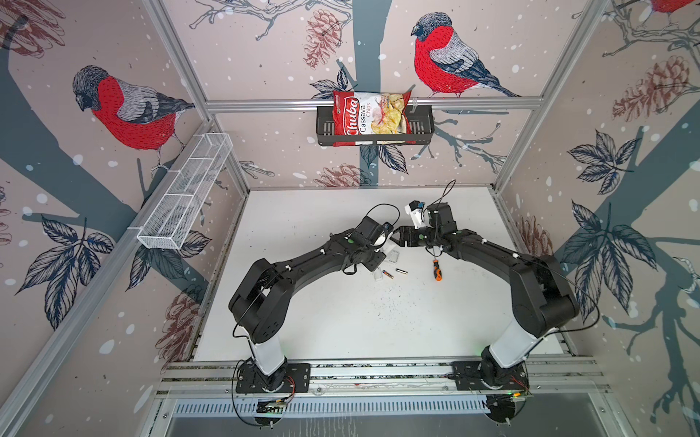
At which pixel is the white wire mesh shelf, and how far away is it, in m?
(169, 223), 0.718 m
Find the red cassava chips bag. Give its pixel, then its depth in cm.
(355, 112), 88.5 cm
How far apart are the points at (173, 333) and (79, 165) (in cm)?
53.2
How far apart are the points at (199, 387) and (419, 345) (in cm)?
63.9
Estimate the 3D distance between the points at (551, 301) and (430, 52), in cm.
78.3
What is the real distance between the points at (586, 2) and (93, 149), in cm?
132.2
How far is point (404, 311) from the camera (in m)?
0.874
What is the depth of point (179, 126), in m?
0.847
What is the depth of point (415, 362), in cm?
77.9
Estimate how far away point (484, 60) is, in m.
0.877
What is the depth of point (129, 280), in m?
0.659
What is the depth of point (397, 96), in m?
0.888
